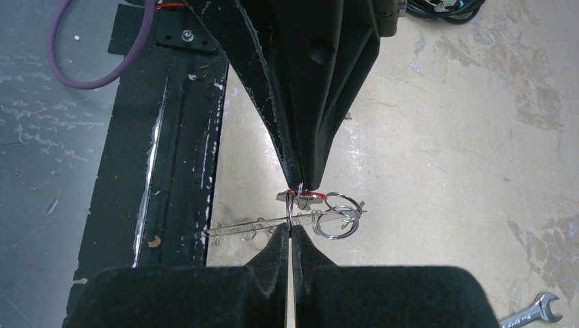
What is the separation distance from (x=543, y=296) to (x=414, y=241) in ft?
0.56

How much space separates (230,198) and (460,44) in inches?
15.66

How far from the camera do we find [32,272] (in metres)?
0.26

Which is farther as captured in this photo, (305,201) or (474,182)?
(474,182)

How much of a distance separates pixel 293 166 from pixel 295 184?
1.3 centimetres

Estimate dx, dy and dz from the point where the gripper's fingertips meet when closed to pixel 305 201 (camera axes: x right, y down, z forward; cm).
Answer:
(0.8, -0.8, 1.2)

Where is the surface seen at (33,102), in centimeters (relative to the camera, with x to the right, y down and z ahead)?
(-26.4, -6.6, 29.5)

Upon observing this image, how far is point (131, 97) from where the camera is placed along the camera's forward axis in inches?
12.41

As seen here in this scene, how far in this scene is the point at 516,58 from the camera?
1.471 ft

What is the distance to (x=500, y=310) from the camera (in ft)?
1.11

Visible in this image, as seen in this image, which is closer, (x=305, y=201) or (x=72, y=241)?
(x=305, y=201)

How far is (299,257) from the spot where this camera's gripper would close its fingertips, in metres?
0.05

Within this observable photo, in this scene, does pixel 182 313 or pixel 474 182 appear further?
pixel 474 182

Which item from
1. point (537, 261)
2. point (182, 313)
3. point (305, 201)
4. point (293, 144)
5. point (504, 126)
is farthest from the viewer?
point (504, 126)

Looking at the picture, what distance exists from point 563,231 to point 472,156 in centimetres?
15.5

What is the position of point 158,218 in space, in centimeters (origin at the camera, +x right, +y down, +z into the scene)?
(-13.5, 5.0, 29.1)

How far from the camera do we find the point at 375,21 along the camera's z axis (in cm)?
11.8

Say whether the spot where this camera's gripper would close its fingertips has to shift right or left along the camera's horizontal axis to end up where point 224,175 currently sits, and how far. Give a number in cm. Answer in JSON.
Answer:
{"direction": "left", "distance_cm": 7.4}

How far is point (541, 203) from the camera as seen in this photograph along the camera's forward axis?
38.7 cm

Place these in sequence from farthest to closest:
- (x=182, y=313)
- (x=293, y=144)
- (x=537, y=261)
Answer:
(x=537, y=261) > (x=293, y=144) > (x=182, y=313)

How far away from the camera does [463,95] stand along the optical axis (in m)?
0.41

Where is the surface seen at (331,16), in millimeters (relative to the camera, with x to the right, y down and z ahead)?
(10, -42, 81)

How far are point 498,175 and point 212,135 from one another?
36.6 centimetres

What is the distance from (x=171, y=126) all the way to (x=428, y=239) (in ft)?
1.04

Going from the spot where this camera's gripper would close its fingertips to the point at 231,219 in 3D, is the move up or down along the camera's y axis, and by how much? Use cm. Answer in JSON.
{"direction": "down", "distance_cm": 2.8}

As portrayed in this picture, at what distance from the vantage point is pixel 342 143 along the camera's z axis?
1.165ft

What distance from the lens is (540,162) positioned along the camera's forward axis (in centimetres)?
40.5
